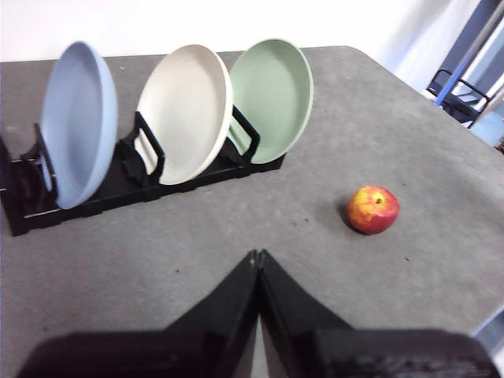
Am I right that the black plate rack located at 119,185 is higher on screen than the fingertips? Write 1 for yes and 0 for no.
1.
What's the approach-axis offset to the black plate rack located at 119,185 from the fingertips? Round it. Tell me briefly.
37 centimetres or so.
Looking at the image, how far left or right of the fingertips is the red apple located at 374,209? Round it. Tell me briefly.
Estimate: 17 centimetres right.
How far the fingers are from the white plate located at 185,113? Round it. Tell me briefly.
That's about 44 centimetres.
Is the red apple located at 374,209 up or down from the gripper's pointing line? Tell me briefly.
Go down.
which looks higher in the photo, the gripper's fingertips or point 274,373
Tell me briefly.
In the photo, the gripper's fingertips appear higher than point 274,373.
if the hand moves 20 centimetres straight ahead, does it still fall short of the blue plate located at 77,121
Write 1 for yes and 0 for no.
1
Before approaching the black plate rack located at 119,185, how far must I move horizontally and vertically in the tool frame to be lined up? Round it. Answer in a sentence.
It's 20 centimetres left and 10 centimetres down in the gripper's frame.
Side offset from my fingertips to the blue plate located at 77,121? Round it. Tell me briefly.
Best guess: 23 centimetres left.
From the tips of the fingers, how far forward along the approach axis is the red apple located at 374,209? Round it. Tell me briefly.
37 centimetres along the approach axis.
